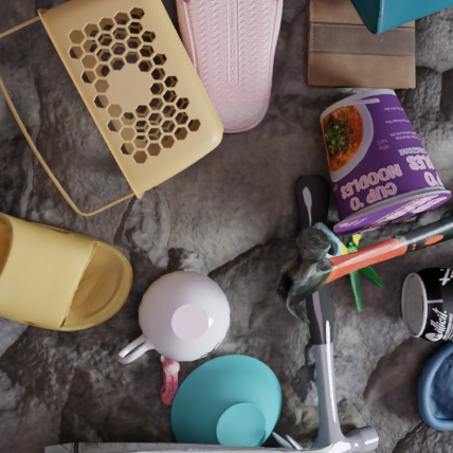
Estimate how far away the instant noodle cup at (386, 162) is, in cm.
99.0
